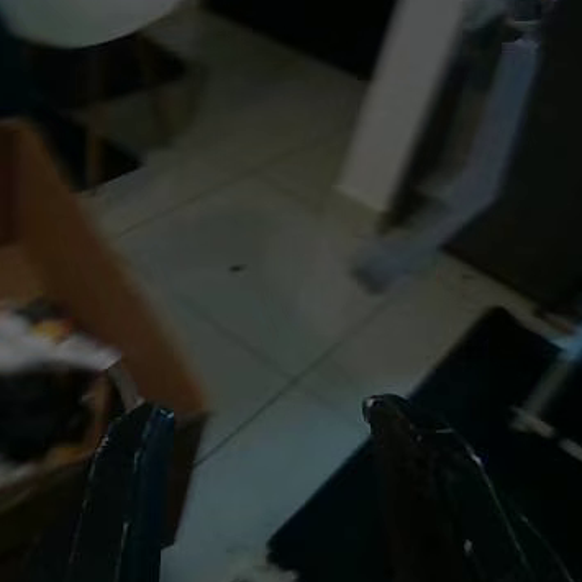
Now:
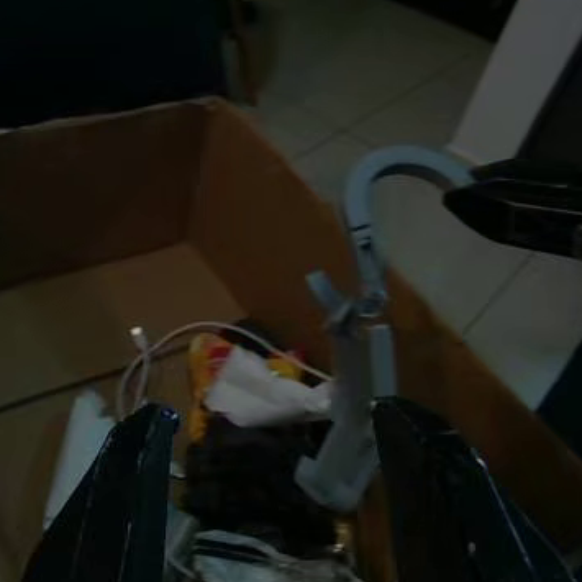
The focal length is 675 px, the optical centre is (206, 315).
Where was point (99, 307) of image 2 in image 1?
out of view
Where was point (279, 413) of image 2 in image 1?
[26, 362]
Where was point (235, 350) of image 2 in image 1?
[2, 315]
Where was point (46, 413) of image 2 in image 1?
out of view
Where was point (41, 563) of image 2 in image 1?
on the gripper
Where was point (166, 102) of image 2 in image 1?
out of view
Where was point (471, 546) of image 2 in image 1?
on the gripper
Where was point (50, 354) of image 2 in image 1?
out of view
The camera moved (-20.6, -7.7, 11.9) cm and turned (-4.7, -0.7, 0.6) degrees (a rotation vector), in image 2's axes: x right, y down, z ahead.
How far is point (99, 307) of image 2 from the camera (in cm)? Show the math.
Match in image 1: out of view, so can't triangulate
Estimated depth ≈ 61.9 cm
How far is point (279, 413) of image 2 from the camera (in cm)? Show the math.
Match in image 1: (26, 362)
Lens distortion: small
Without the rotation = (26, 362) rotated by (4.7, 0.7, -0.6) degrees = (35, 308)
Disparity in x = 35 - 279 = -244 px
Pixels from centre = 35 - 206 = -171 px
Depth = (focal length · move right - pixels from centre · move ahead) / disparity = (675 · (-20.6) - (-171) · 11.9) / (-244) = (-13905 - (-2034.9)) / (-244) = -11870.1 / (-244) = 48.6 cm
